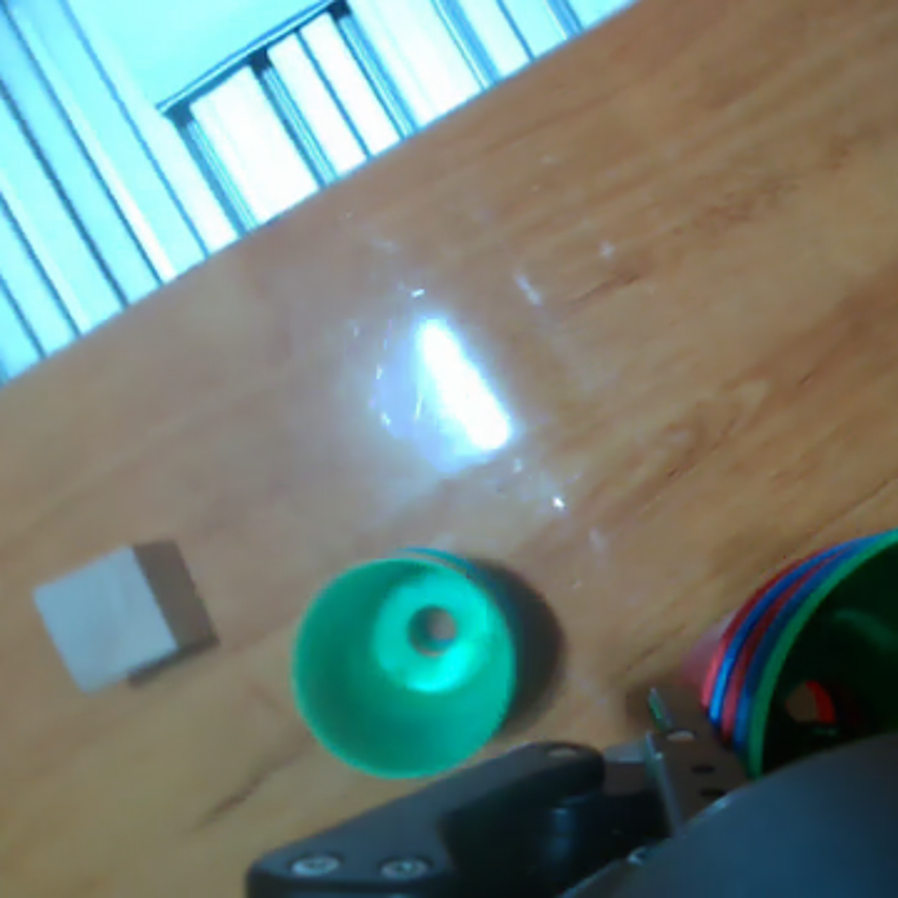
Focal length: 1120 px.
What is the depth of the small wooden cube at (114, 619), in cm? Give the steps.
Actual size ≈ 6.3 cm
Edge pixels: (57, 646), (193, 583)
Size in the image = √((193 − 57)² + (646 − 583)²) = 150 px
Distance from the camera = focal length × actual size / size in the image = 1120 × 6.3 / 150 = 47.0 cm
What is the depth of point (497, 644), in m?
0.48
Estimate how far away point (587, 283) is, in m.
0.53
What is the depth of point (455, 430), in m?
0.53
